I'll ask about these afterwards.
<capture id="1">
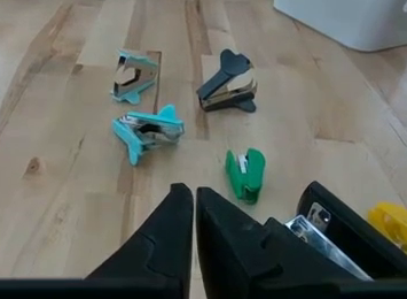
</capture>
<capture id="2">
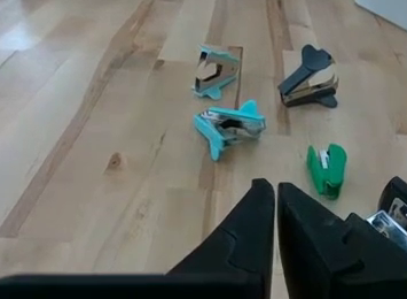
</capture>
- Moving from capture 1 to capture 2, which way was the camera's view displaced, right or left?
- left
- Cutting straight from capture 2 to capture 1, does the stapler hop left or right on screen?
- left
